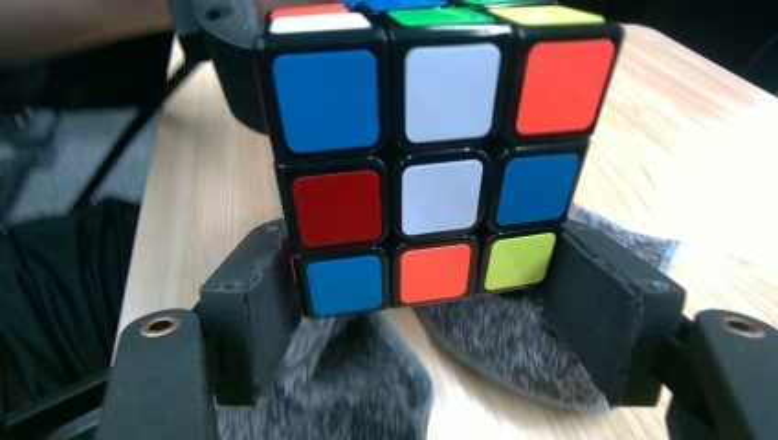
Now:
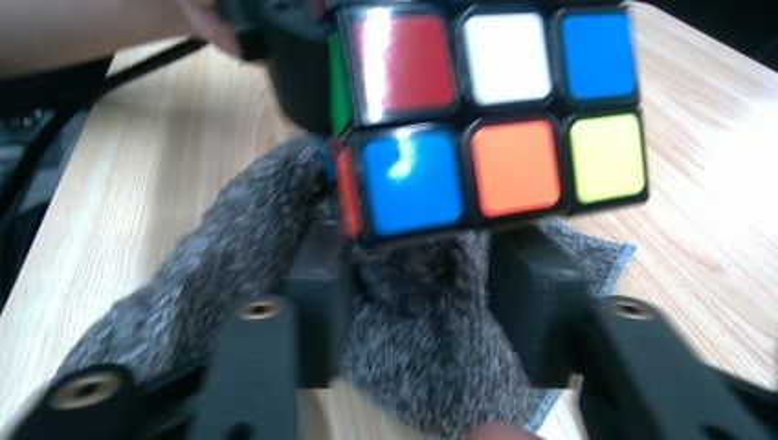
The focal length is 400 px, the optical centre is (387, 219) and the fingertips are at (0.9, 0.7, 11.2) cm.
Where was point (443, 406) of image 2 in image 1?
[559, 368]
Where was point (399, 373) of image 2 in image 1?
[512, 343]
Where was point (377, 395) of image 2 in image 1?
[492, 362]
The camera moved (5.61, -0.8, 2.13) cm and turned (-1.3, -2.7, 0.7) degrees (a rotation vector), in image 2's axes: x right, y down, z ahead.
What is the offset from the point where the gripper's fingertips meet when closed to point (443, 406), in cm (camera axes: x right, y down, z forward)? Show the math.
In image 1: (559, 368)
Lens distortion: small
With the camera's turn undone = (559, 368) rotated by (1.3, 2.7, -0.7) degrees = (582, 359)
Disparity in x = 582 − 443 = 139 px
Pixels from centre = 582 − 387 = 195 px
Depth = (focal length × move right − pixels from centre × move ahead) ÷ disparity = (400 × 5.61 − 195 × 2.13) ÷ 139 = (2244 − 415.35) ÷ 139 = 1828.65 ÷ 139 = 13.2 cm
Right of the camera = (x − centre x) × depth ÷ focal length = (443 − 387) × 13.2 ÷ 400 = 1.8 cm
Down from the camera = (y − centre y) × depth ÷ focal length = (406 − 219) × 13.2 ÷ 400 = 6.2 cm
Offset = (right, down, depth) − fingertips = (1.8, 6.2, 13.2) − (0.9, 0.7, 11.2) = (0.9, 5.5, 2.0) cm
Would the fingertips close on that exact spot? no
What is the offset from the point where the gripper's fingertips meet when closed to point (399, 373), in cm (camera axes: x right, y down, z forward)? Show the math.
In image 1: (512, 343)
Lens distortion: small
With the camera's turn undone = (512, 343) rotated by (1.3, 2.7, -0.7) degrees = (534, 333)
Disparity in x = 534 − 399 = 135 px
Pixels from centre = 534 − 387 = 147 px
Depth = (focal length × move right − pixels from centre × move ahead) ÷ disparity = (400 × 5.61 − 147 × 2.13) ÷ 135 = (2244 − 313.11) ÷ 135 = 1930.89 ÷ 135 = 14.3 cm
Right of the camera = (x − centre x) × depth ÷ focal length = (399 − 387) × 14.3 ÷ 400 = 0.4 cm
Down from the camera = (y − centre y) × depth ÷ focal length = (373 − 219) × 14.3 ÷ 400 = 5.5 cm
Offset = (right, down, depth) − fingertips = (0.4, 5.5, 14.3) − (0.9, 0.7, 11.2) = (-0.5, 4.8, 3.1) cm
Would the fingertips close on that exact spot? no
